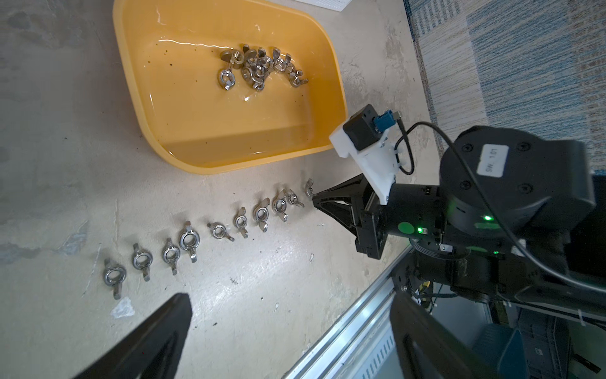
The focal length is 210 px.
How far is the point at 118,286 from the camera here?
0.621 ft

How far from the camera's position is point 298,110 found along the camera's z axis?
0.326 m

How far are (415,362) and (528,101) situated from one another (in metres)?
0.681

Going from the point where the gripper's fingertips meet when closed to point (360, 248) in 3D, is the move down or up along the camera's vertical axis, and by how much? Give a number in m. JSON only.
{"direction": "down", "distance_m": 0.025}

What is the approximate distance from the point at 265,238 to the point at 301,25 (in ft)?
0.858

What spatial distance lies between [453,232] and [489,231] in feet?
0.164

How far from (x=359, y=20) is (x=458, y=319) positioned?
0.715m

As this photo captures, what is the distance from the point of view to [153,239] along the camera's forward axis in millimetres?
214

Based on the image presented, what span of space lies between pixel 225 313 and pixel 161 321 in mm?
200

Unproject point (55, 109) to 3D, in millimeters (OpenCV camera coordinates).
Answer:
(-207, -61, 184)

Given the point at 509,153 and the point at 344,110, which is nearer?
the point at 509,153

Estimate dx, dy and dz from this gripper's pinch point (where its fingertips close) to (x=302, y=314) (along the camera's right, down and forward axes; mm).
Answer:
(13, 124, 208)

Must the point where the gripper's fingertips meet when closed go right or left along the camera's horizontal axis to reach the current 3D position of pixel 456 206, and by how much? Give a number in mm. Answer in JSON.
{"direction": "right", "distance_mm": 123}

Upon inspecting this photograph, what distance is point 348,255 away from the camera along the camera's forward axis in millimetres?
365

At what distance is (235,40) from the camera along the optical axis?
27.2cm

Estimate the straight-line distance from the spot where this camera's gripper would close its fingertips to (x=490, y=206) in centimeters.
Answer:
14.4

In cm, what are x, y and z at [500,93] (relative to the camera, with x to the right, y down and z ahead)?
(50.4, -20.8, 51.5)

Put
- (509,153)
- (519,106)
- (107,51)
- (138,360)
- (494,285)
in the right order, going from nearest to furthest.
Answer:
1. (138,360)
2. (509,153)
3. (107,51)
4. (494,285)
5. (519,106)

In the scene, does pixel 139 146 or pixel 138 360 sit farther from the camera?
pixel 139 146

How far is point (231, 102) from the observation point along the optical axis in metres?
0.269

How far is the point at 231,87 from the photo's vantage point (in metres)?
0.267

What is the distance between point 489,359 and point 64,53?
0.923 meters

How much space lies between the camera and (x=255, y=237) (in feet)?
0.900

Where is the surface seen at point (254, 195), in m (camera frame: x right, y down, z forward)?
(-0.052, 0.013, 0.278)

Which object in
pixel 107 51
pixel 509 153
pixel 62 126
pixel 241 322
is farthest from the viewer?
pixel 241 322

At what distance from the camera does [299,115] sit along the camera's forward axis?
1.075 ft

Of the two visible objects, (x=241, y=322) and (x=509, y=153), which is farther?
(x=241, y=322)
